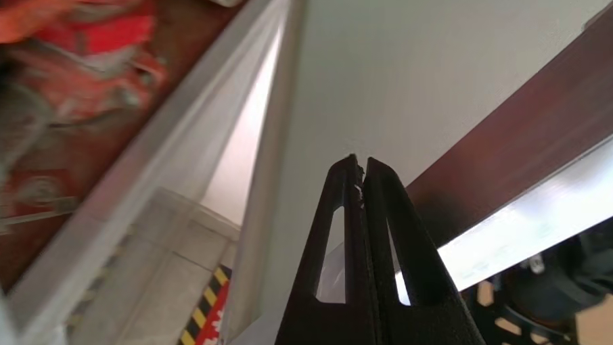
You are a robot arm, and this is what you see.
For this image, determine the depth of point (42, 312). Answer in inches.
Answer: 11.8 in
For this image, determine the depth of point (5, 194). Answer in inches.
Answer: 12.7 in
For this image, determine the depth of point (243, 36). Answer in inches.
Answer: 19.9 in
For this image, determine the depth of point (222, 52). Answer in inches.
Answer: 18.6 in
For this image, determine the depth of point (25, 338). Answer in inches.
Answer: 11.6 in
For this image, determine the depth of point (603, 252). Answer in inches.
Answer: 13.8 in
